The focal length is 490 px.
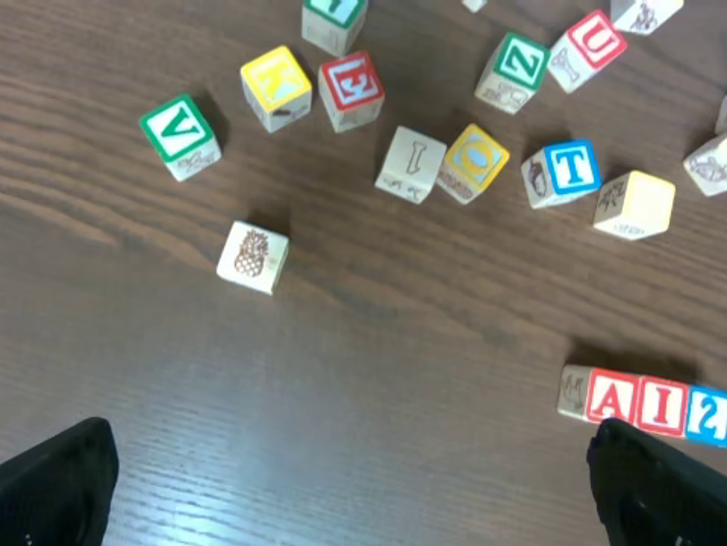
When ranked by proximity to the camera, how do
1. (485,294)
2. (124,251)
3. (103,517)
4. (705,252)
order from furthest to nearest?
1. (705,252)
2. (485,294)
3. (124,251)
4. (103,517)

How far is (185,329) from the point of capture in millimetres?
276

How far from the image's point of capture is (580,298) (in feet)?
1.02

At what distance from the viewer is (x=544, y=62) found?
29.4 centimetres

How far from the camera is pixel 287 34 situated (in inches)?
12.04

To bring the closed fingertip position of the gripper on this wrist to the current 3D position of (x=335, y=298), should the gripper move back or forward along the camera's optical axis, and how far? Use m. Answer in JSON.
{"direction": "forward", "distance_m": 0.195}

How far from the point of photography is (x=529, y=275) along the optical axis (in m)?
0.31

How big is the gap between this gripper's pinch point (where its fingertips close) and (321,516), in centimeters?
20.7

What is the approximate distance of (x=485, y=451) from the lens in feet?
0.96

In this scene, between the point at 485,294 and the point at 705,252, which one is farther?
the point at 705,252

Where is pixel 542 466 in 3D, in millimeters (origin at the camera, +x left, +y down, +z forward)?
(-107, 115, 295)

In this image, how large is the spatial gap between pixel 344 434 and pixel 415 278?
10.0 centimetres

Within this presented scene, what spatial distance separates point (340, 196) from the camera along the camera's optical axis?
0.977 ft

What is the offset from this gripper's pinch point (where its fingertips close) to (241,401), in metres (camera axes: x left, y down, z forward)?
(0.065, 0.038, 0.180)

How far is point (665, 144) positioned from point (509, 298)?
15.4 cm

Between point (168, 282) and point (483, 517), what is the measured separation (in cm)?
22.7

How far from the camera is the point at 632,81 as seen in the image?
0.34 meters

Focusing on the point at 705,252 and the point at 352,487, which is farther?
the point at 705,252

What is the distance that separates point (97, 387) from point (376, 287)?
16.6cm

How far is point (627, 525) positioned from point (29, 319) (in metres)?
0.29

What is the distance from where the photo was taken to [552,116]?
324mm

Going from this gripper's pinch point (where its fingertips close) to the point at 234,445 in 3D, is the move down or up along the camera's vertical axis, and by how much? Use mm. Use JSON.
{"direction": "down", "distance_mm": 62}

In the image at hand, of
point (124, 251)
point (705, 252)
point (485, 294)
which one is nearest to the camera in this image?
point (124, 251)

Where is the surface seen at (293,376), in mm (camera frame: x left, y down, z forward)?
(40, 59, 281)

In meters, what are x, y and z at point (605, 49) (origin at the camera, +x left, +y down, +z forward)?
(-0.147, -0.136, 0.301)

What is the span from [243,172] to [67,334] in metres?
0.13
